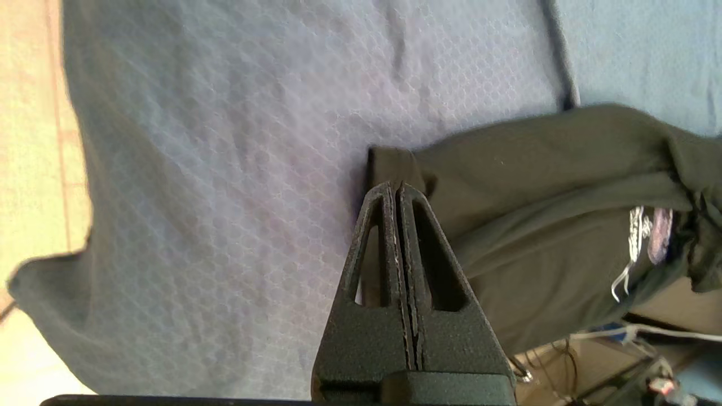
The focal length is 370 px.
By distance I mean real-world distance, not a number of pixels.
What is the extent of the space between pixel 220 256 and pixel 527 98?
225mm

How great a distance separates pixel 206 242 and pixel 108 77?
0.285 ft

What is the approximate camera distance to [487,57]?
0.231 meters

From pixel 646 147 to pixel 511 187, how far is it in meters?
0.181

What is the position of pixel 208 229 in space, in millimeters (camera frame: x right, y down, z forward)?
(-70, 10, 171)

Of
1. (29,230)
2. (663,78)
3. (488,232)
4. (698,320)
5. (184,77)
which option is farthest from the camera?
(698,320)

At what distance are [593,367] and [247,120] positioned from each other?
1625mm

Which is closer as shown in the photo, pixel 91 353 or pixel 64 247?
pixel 91 353

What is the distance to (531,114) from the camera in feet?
0.862

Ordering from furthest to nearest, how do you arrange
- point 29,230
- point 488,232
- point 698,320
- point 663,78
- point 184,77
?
1. point 698,320
2. point 29,230
3. point 663,78
4. point 488,232
5. point 184,77

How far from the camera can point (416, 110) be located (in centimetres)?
20.5

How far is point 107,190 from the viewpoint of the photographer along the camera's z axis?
17.9cm

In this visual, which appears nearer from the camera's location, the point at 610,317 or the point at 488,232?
the point at 488,232

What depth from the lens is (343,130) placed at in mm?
185

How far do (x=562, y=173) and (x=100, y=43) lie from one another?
28.6 centimetres

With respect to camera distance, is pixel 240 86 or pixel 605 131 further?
pixel 605 131

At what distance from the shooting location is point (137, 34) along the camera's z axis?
0.159 meters

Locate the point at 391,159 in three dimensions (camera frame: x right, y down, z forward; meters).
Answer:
(0.015, -0.024, 0.180)

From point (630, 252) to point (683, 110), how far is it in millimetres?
189

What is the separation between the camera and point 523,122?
24.5 centimetres

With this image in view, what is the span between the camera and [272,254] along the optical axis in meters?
0.180

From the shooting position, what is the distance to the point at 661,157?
0.336 meters

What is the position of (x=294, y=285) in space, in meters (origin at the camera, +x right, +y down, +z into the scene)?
(-0.034, 0.039, 0.188)
